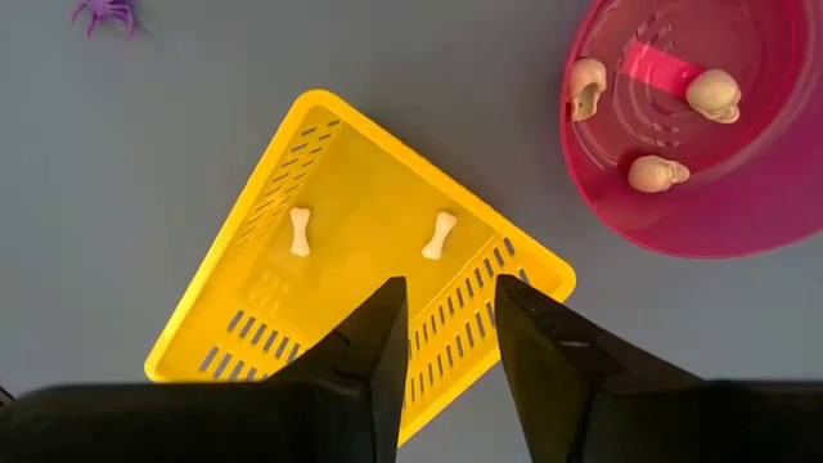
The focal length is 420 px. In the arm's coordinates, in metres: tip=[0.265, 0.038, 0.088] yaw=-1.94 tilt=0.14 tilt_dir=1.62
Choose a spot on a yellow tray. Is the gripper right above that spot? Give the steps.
Yellow tray: at (270, 297)
Spot straight below the gripper: (462, 189)
Gap right in the image ≈ -0.098 m
Gap up in the image ≈ -0.063 m
Image right, in the arm's axes = (cos(yaw), sin(yaw)) = (cos(-1.94), sin(-1.94)) = (-0.361, -0.933)
Image up, in the arm's axes = (-sin(yaw), cos(yaw)) = (0.933, -0.361)
Move = gap right * image right + gap up * image up = -0.098 * (-0.361, -0.933) + (-0.063) * (0.933, -0.361) = (-0.023, 0.114) m
Target = tip + move = (0.265, 0.038) + (-0.023, 0.114) = (0.242, 0.152) m
Distance to move = sqrt((-0.023)^2 + 0.114^2) = 0.116 m
Lined up (within 0.02 m)? 0.116 >= 0.02, so no
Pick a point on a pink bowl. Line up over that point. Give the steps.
Pink bowl: at (743, 210)
Spot straight below the gripper: (462, 189)
Gap right in the image ≈ 0.110 m
Gap up in the image ≈ 0.002 m
Image right, in the arm's axes = (cos(yaw), sin(yaw)) = (cos(-1.94), sin(-1.94)) = (-0.361, -0.933)
Image up, in the arm's axes = (-sin(yaw), cos(yaw)) = (0.933, -0.361)
Move = gap right * image right + gap up * image up = 0.110 * (-0.361, -0.933) + 0.002 * (0.933, -0.361) = (-0.038, -0.103) m
Target = tip + move = (0.265, 0.038) + (-0.038, -0.103) = (0.227, -0.065) m
Distance to move = sqrt((-0.038)^2 + (-0.103)^2) = 0.110 m
Lined up before the move (within 0.02 m)? 0.110 >= 0.02, so no
